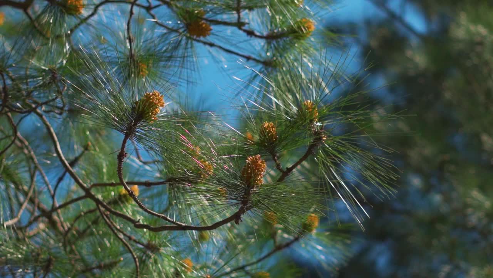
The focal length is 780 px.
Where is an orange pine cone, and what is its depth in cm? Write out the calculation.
Position in the image: (254, 170)
Edges: (250, 185), (258, 154)
Size in the image = √((258 - 250)² + (185 - 154)²) = 32 px
Real size ≈ 5.1 cm
Distance from the camera = focal length × real size / size in the image = 780 × 5.1 / 32 = 124.3 cm
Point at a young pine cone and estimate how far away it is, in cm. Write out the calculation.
Position in the image: (149, 105)
Edges: (137, 116), (161, 94)
Size in the image = √((161 - 137)² + (116 - 94)²) = 33 px
Real size ≈ 5.3 cm
Distance from the camera = focal length × real size / size in the image = 780 × 5.3 / 33 = 125.3 cm
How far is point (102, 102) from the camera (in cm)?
128.0
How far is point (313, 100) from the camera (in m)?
1.319
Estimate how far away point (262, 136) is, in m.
1.345
